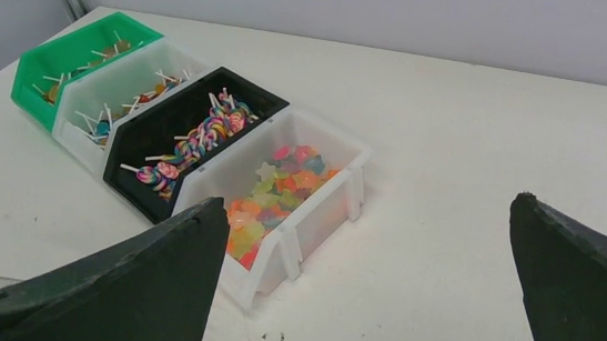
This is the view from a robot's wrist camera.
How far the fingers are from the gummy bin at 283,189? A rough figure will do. 37 cm.
